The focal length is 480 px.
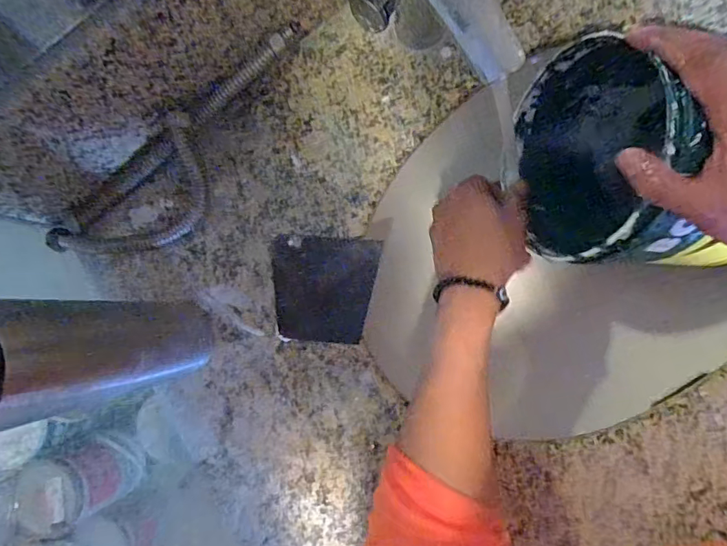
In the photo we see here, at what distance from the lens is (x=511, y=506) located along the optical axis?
40.9 cm

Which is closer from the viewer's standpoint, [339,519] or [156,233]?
[339,519]

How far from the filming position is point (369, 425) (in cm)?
43.5

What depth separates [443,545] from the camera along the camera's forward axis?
0.295m

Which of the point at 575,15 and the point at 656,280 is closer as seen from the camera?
the point at 575,15

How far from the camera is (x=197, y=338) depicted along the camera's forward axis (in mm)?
456

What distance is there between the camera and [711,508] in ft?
1.277

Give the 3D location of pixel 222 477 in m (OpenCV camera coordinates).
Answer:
(-0.132, 0.192, 0.451)

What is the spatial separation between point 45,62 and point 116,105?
67 millimetres

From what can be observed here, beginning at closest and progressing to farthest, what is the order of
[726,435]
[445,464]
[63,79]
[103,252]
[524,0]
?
[445,464] < [63,79] < [726,435] < [524,0] < [103,252]

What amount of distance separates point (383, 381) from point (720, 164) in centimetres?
29.9

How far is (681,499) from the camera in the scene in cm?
39.2

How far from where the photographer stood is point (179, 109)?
1.430 ft

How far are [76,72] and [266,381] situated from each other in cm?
29.2

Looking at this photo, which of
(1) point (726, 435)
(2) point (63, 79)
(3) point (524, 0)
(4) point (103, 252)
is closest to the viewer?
(2) point (63, 79)

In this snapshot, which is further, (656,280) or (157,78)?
(656,280)

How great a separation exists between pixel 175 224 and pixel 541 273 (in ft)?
1.258

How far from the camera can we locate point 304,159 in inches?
18.20

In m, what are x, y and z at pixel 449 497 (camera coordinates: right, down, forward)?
(0.055, 0.144, 0.307)

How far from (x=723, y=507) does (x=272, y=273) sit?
1.408ft

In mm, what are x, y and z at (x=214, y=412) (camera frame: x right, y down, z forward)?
(-142, 132, 455)

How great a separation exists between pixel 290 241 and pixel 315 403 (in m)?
0.153

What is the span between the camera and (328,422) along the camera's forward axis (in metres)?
0.440
